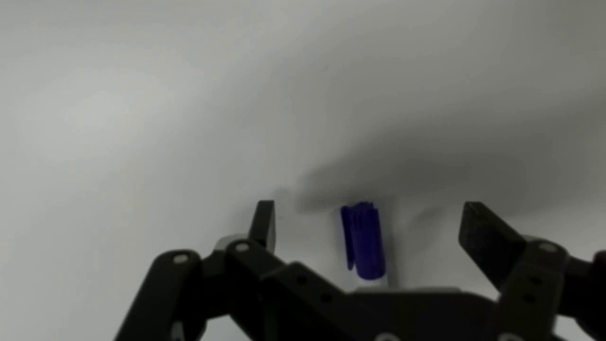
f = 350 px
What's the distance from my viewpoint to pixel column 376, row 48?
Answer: 6.1 inches
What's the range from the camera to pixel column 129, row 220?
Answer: 7.8 inches
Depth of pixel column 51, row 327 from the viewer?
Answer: 9.2 inches
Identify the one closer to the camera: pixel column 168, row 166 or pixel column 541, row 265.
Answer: pixel column 541, row 265
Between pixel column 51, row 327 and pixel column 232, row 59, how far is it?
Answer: 8.7 inches
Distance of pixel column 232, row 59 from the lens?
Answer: 6.4 inches
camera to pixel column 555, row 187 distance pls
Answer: 6.8 inches
